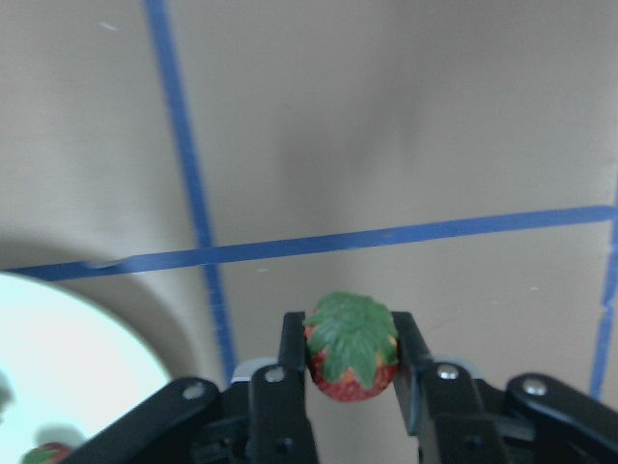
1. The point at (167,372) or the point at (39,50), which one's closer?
The point at (39,50).
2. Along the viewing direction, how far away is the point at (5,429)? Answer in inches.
9.7 inches.
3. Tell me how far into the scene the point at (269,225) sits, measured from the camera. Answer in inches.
9.2 inches.
